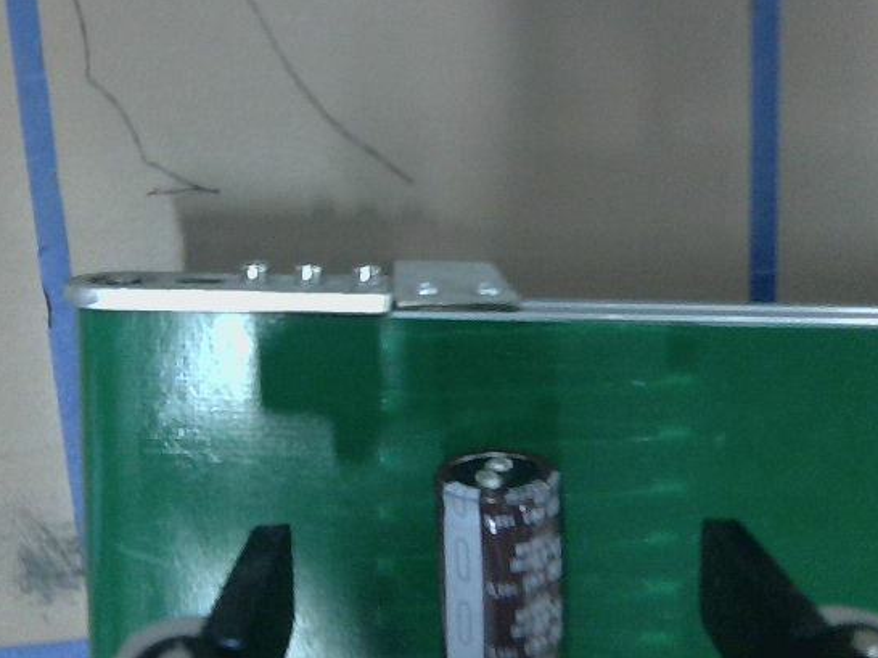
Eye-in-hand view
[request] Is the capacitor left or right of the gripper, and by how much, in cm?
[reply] 0.4 centimeters to the right
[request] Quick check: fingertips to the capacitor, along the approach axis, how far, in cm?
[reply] 2.1 centimeters
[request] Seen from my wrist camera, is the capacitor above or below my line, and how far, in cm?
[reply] 0.2 centimeters up
